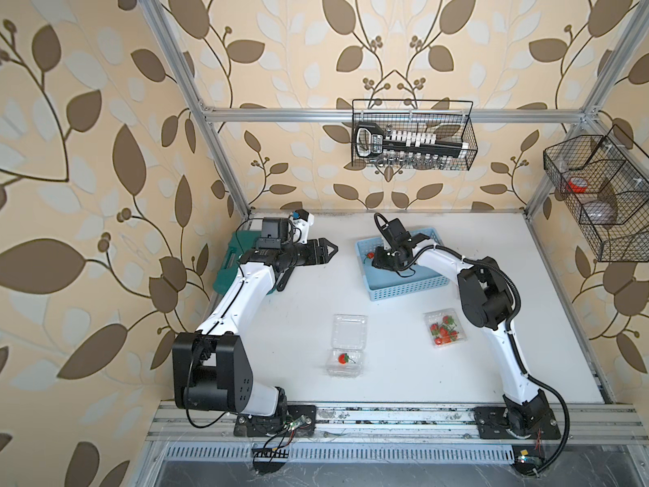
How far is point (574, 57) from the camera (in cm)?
82.9
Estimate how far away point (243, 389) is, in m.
0.462
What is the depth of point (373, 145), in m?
0.876
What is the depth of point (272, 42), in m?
0.807
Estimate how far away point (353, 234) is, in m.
1.250
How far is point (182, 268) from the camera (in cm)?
88.7
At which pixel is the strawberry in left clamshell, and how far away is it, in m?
(343, 358), 0.841 m
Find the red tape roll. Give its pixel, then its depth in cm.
(570, 187), 83.7 cm
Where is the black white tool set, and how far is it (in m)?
(371, 141), 0.860 m
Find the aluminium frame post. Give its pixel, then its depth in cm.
(153, 8), 72.8 cm
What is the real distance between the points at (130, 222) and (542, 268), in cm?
123.4
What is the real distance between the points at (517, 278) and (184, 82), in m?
1.205
